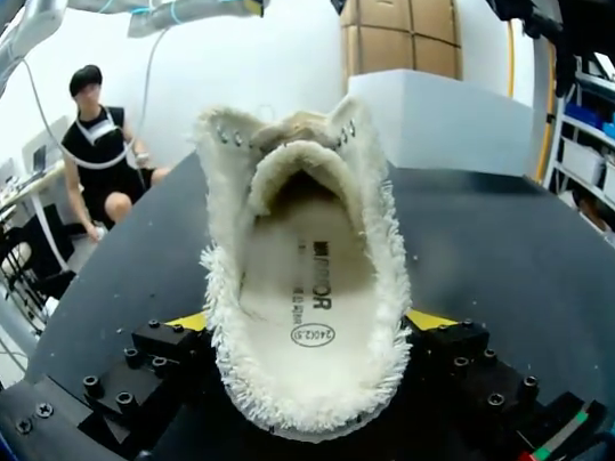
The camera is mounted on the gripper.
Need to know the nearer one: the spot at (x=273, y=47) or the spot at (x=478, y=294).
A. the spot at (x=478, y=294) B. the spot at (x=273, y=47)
A.
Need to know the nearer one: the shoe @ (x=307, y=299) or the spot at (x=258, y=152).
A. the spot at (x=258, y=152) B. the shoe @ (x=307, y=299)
B.
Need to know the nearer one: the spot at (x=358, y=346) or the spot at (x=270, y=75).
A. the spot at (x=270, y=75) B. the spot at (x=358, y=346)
B.
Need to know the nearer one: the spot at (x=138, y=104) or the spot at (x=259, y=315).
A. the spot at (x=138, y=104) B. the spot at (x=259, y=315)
B.
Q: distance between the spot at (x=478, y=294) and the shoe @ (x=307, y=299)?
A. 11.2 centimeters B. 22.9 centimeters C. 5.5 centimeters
A.
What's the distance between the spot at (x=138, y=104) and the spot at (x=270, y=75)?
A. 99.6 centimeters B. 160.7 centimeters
A.
